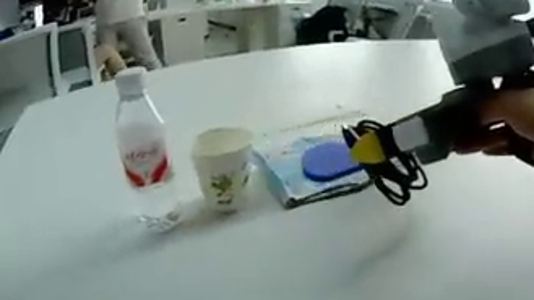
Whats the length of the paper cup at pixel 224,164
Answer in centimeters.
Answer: approx. 9.6 centimeters
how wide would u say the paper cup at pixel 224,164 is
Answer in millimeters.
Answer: approx. 58 millimeters
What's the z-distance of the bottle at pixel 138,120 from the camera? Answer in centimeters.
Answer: approx. 28.8 centimeters
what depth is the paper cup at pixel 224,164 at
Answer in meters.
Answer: approx. 0.345 meters
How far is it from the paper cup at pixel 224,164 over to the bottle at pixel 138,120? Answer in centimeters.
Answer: approx. 10.0 centimeters
